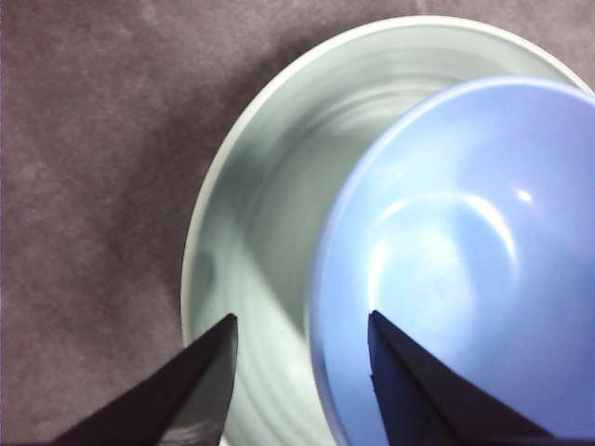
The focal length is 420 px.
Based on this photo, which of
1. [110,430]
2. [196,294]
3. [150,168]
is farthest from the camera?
[150,168]

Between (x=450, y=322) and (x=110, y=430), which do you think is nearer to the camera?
(x=110, y=430)

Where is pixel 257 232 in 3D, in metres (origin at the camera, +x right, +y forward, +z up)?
(-0.017, 0.150, -0.003)

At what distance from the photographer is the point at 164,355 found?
5.90 inches

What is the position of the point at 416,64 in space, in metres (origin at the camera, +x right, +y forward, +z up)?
(0.043, 0.162, 0.061)

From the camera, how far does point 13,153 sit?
14.0 cm

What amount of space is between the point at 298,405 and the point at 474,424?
0.097 meters

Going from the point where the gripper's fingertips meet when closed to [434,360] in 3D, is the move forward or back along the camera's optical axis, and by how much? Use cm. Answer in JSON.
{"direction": "back", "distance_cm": 3.2}

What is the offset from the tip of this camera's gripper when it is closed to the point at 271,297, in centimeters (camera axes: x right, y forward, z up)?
(-1.3, 3.0, 0.3)

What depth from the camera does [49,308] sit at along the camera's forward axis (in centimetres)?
14.1

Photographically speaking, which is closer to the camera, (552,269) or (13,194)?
(13,194)

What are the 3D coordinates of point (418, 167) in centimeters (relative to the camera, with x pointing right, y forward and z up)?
(4.2, 15.3, 2.0)

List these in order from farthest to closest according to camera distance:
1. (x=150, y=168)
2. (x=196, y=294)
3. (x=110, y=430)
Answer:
(x=150, y=168) → (x=196, y=294) → (x=110, y=430)

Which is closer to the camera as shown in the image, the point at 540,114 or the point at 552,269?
the point at 540,114

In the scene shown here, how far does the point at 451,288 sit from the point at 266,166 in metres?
0.088

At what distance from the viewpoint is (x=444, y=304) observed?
0.169 m

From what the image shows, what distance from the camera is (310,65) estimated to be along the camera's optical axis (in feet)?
0.464

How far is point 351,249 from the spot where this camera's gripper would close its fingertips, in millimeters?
39

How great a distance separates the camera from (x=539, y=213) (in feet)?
0.535

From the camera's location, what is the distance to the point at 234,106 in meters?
0.160

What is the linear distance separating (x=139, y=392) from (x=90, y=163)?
0.094 m

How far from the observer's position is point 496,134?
5.68 inches

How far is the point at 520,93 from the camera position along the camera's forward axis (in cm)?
12.7

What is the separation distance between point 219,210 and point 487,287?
111mm

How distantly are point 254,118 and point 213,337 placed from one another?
0.228 ft

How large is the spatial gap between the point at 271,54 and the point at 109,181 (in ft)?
0.252

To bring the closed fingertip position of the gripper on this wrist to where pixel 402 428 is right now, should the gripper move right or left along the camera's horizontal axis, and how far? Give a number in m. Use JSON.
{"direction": "right", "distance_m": 0.020}
